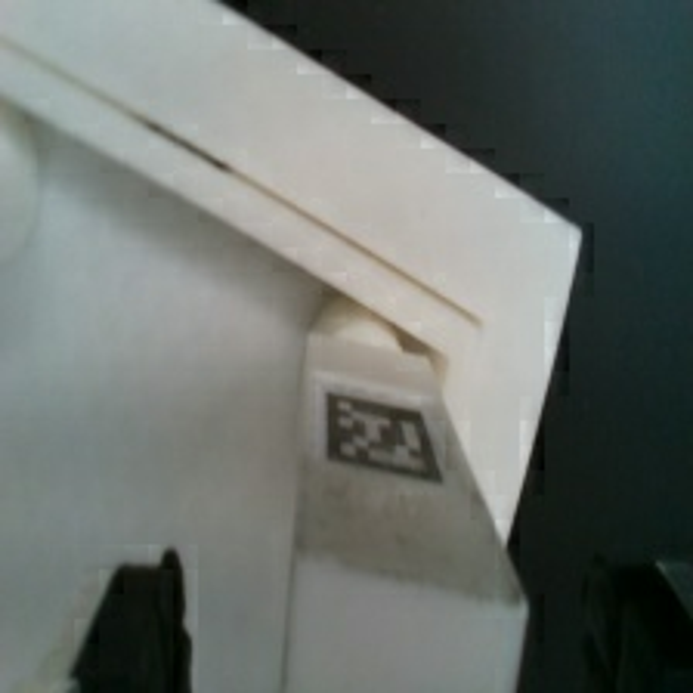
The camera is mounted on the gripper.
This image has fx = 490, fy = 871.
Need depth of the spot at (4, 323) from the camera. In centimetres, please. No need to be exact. ~15 centimetres
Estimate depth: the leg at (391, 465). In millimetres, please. ~84 millimetres
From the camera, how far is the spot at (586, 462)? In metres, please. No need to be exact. ~0.17 metres
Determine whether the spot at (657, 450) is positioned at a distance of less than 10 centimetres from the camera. no
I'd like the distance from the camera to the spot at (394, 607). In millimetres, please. ~63 millimetres
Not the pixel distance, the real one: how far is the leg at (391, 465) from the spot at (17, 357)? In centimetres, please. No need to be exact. ~13 centimetres
